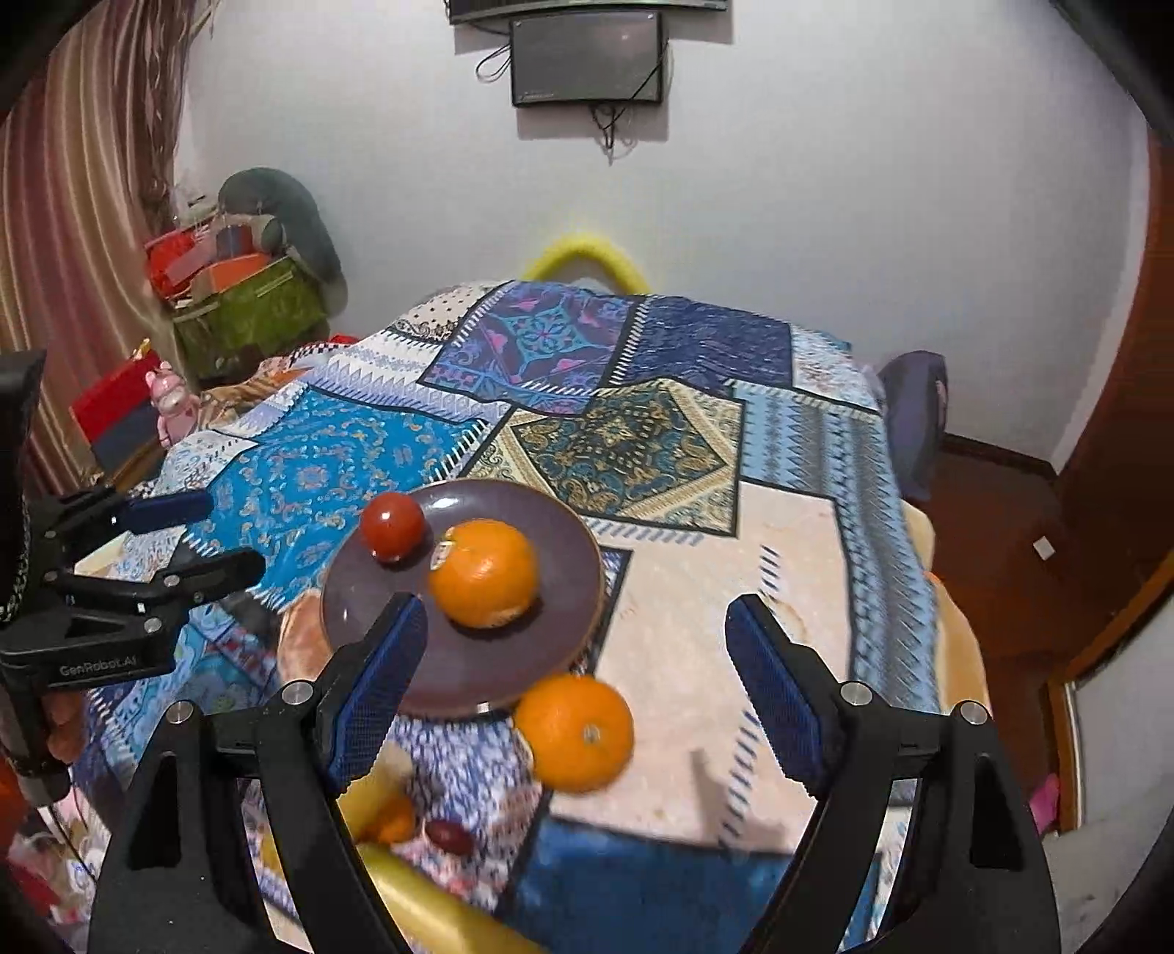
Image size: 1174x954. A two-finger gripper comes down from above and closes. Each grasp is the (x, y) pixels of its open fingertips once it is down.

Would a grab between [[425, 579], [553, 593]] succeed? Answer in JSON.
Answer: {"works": true}

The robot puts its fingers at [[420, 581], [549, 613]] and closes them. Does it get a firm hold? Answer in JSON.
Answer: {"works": true}

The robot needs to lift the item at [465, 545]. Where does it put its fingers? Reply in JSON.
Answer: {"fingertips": [[420, 605], [553, 568]]}

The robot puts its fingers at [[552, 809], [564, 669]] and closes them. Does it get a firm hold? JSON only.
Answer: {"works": true}

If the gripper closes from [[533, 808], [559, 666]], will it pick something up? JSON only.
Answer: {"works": true}

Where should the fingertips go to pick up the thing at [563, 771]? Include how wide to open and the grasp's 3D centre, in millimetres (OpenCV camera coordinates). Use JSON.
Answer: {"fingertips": [[497, 737], [651, 734]], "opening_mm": 82, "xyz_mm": [0, 133, 214]}

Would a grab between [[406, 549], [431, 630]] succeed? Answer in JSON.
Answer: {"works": false, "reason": "finger_hits_object"}

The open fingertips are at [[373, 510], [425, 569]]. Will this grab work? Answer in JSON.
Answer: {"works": true}

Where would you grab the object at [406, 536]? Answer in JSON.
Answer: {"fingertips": [[347, 548], [450, 526]]}

